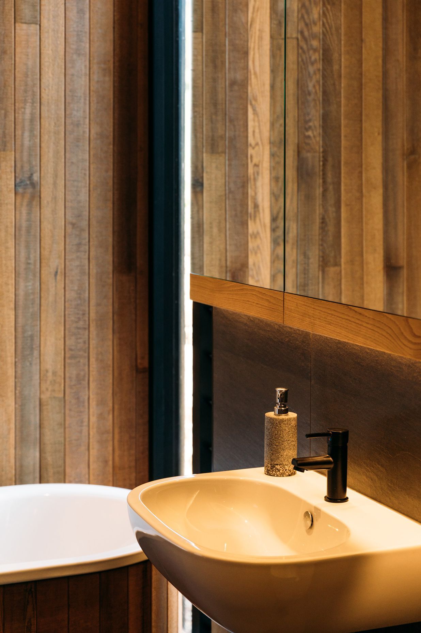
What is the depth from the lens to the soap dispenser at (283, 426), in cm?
304.7
